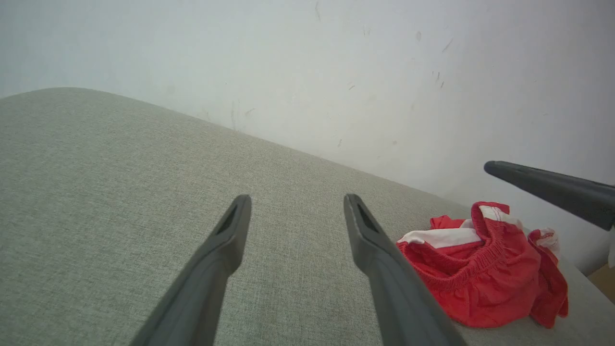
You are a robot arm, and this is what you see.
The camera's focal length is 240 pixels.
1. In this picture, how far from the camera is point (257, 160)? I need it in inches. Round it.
13 inches
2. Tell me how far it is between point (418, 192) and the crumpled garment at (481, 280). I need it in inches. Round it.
9 inches
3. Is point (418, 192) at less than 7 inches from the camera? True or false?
false
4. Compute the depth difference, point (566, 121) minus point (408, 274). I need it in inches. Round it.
18 inches
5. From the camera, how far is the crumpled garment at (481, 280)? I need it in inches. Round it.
9 inches
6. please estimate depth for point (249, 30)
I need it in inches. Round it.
18 inches
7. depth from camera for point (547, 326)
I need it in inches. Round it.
9 inches
